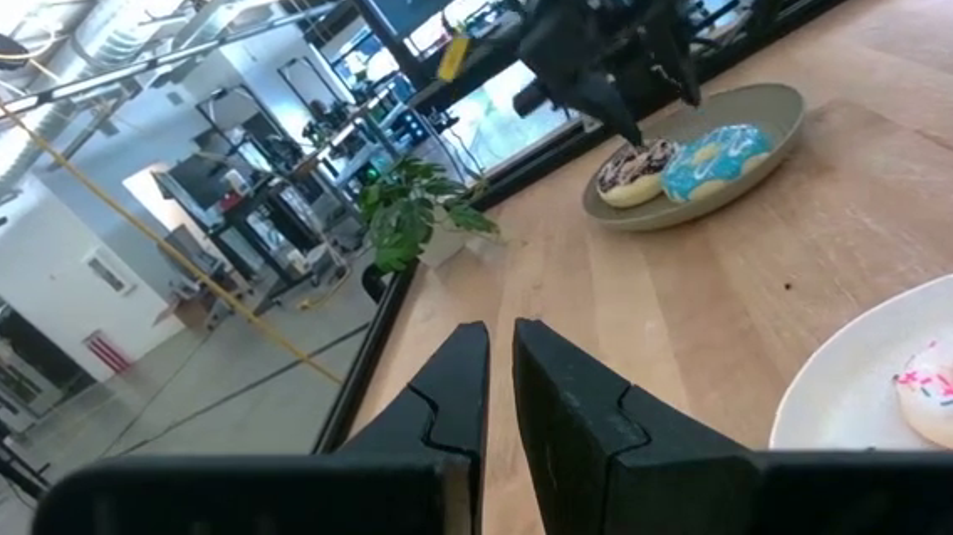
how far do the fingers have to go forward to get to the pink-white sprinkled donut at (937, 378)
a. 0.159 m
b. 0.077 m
b
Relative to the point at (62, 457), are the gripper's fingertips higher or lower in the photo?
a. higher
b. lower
a
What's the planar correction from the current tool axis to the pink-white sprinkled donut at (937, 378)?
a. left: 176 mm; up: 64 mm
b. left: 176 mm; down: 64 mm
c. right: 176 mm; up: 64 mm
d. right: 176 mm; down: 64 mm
d
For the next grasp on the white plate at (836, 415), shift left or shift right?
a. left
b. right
b
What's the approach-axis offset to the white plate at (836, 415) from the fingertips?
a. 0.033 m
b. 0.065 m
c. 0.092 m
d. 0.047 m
c
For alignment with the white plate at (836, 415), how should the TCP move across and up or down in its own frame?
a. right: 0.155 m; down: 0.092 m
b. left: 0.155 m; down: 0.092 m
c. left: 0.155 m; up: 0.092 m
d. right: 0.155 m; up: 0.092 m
a
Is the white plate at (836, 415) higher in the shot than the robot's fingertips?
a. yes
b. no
b
